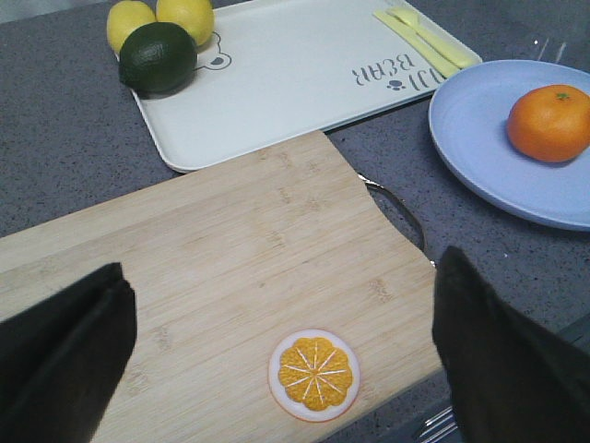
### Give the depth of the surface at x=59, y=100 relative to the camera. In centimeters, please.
roughly 49.5 cm

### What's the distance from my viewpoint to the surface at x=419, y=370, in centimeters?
roughly 29.4 cm

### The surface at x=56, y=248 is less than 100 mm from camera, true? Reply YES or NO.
NO

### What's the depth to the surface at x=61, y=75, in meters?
roughly 0.524 m

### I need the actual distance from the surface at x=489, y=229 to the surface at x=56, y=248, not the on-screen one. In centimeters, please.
roughly 35.2 cm

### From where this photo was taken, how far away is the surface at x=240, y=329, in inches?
roughly 12.3 in

